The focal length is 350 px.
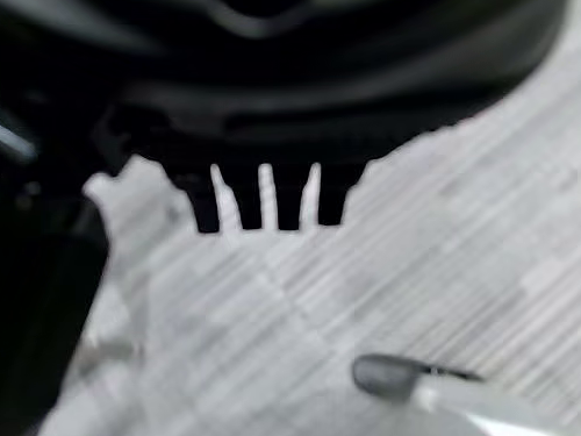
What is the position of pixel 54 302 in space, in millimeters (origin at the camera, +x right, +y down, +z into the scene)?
(-43, 15, 61)

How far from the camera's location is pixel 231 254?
70.7cm

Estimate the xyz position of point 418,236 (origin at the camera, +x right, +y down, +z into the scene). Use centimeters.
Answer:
(23.5, 3.5, 65.3)

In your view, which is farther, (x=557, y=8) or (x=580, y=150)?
(x=580, y=150)

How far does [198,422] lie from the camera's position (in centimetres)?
60.8

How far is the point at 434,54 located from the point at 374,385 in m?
0.607

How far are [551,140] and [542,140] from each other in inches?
0.61

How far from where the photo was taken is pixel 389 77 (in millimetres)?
65

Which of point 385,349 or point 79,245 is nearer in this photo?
point 79,245

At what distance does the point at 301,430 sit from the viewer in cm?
58.3

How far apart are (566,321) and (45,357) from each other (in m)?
0.738

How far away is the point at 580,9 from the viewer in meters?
0.751

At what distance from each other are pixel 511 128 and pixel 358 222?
0.340 m

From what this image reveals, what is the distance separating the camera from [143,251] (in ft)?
2.232

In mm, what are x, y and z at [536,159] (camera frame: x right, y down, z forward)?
(450, -105, 670)

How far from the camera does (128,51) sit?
0.163ft

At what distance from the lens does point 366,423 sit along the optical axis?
1.874ft

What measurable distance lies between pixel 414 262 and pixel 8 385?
646 mm

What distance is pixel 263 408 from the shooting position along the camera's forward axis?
1.983 feet

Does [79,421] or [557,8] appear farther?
[79,421]

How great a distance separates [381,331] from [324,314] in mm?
103
